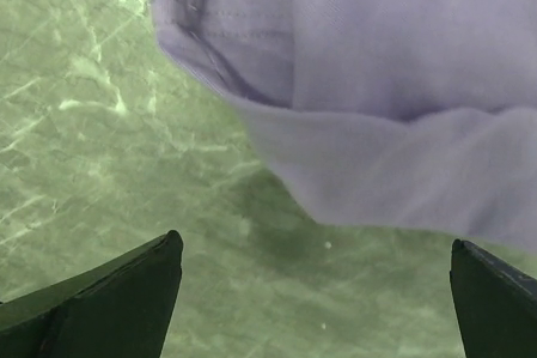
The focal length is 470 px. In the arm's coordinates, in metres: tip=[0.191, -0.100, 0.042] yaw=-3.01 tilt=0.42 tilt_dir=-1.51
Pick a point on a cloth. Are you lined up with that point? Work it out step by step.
Cloth: at (474, 70)
Going straight down, the gripper lands at: (315, 199)
Offset right in the picture ≈ 0.053 m
Offset up in the picture ≈ 0.049 m
Picture right, in the arm's axes = (cos(yaw), sin(yaw)) = (cos(-3.01), sin(-3.01)) = (-0.991, -0.131)
Picture up, in the arm's axes = (-sin(yaw), cos(yaw)) = (0.131, -0.991)
Move = offset right * picture right + offset up * picture up = 0.053 * (-0.991, -0.131) + 0.049 * (0.131, -0.991) = (-0.046, -0.056) m
Target = tip + move = (0.191, -0.100) + (-0.046, -0.056) = (0.145, -0.156) m
Length of the move = sqrt((-0.046)^2 + (-0.056)^2) = 0.072 m
Lined up (within 0.02 m)? 0.072 >= 0.02, so no
